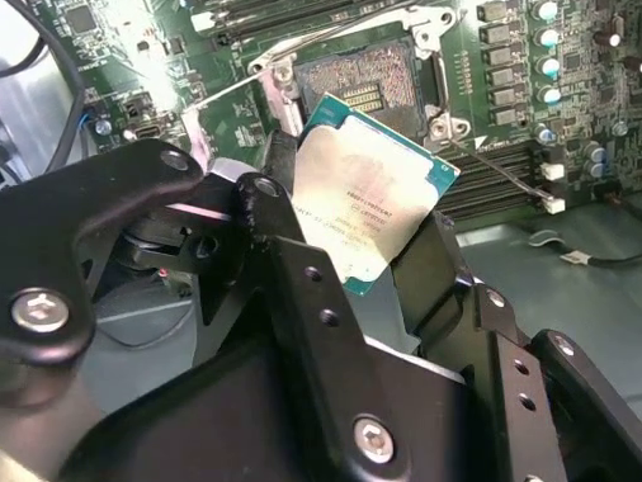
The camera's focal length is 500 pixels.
Input: From the camera's viewpoint, is the point at (x=454, y=147) closer in than the point at (x=336, y=411)?
Output: no
Input: How far apart, point to point, are the point at (x=114, y=32) and the point at (x=618, y=171)?
Output: Measured point to point, the point at (x=114, y=32) and the point at (x=618, y=171) are 0.277 m apart.
Input: Which is closer: the point at (x=305, y=334), the point at (x=511, y=236)?
Output: Between the point at (x=305, y=334) and the point at (x=511, y=236), the one more in the foreground is the point at (x=305, y=334).
Input: Which lies at a shorter distance from the camera: the point at (x=171, y=201) or the point at (x=618, y=171)?
Output: Depth-wise, of the point at (x=171, y=201) and the point at (x=618, y=171), the nearer is the point at (x=171, y=201).
